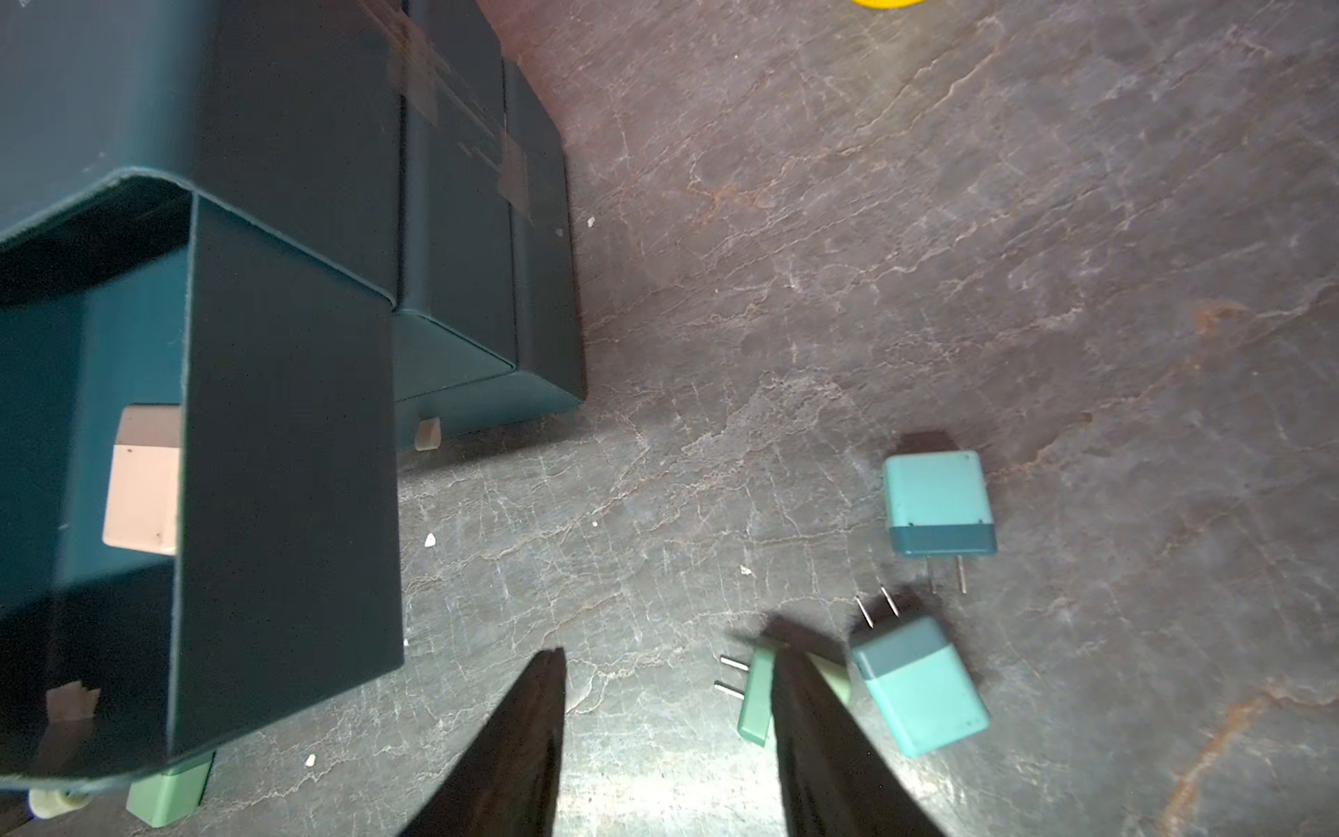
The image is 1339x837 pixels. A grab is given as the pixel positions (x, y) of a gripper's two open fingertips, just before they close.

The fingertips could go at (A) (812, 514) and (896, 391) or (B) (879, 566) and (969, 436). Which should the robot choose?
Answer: B

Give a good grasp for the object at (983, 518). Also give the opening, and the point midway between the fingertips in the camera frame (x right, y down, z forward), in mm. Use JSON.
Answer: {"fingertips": [[861, 509], [1002, 502]], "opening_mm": 64, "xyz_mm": [135, 45, 236]}

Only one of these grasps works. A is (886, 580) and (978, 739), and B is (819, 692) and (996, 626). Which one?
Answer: A

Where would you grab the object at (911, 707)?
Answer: [[864, 574], [955, 767]]

